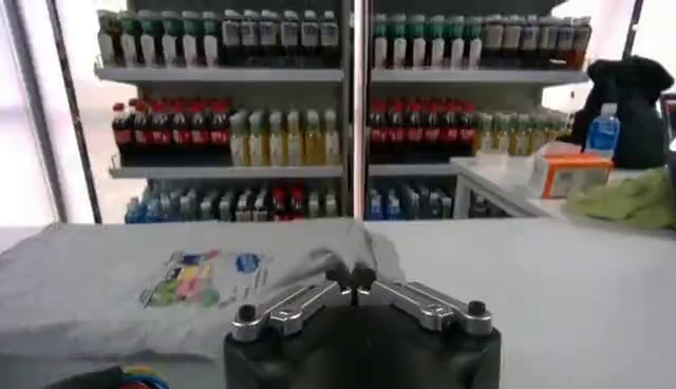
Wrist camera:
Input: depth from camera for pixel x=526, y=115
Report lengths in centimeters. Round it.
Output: 141 centimeters.
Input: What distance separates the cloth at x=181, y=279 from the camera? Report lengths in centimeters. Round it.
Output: 46 centimeters.
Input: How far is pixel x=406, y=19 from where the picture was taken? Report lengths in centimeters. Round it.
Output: 128 centimeters.
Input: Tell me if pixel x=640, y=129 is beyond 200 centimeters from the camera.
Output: No.
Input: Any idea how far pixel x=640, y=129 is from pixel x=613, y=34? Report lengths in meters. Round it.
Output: 1.03 meters.
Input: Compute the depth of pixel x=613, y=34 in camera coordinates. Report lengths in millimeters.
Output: 1760 millimeters.
